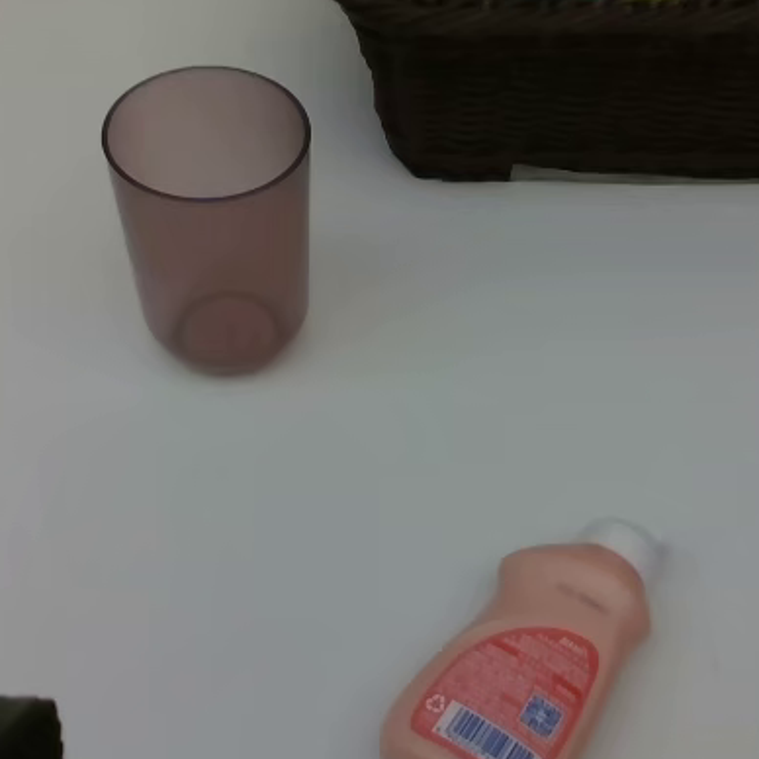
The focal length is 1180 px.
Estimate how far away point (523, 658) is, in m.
0.367
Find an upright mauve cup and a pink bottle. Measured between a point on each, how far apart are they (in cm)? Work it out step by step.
Upright mauve cup: at (210, 218), depth ≈ 38.4 cm
Pink bottle: at (523, 687), depth ≈ 36.2 cm
Gap across the image ≈ 17.7 cm
Depth gap = 38.4 - 36.2 = 2.2 cm
Straight-line distance = sqrt(gap across the image^2 + depth gap^2) = sqrt(17.7^2 + 2.2^2) = 17.8 cm
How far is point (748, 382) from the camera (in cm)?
47.5
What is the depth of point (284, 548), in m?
0.422
